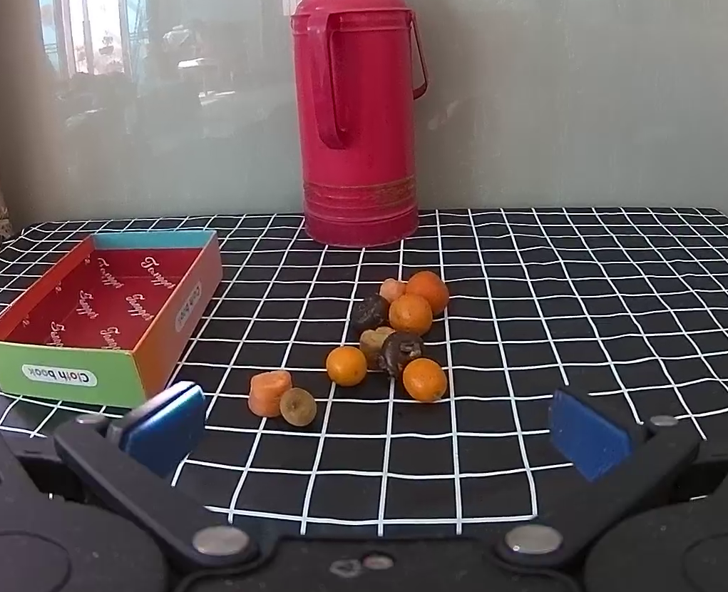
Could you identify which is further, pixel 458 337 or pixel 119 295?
pixel 119 295

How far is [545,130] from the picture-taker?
0.69m

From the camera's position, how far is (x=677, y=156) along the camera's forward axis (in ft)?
2.23

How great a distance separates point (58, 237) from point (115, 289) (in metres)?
0.26

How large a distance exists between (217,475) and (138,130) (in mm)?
601

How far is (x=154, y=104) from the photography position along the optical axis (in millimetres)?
713

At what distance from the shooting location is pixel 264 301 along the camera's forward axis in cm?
53.3

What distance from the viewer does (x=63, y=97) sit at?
712 millimetres

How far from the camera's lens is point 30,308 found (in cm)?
44.1

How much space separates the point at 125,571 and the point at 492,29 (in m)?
0.72

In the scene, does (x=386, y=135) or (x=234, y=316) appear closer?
(x=234, y=316)

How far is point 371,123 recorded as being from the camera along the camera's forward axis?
0.57 metres

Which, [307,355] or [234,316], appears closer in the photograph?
[307,355]

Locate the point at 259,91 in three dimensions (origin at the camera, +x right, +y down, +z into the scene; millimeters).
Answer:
(-149, -284, 696)

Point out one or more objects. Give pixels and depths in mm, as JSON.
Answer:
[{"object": "tall red thermos", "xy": [361, 108], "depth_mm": 558}]

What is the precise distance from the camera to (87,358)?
0.36m

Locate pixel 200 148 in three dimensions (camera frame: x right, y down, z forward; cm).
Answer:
(-24.3, -21.5, 74.0)

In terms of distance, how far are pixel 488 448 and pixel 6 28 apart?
932 mm
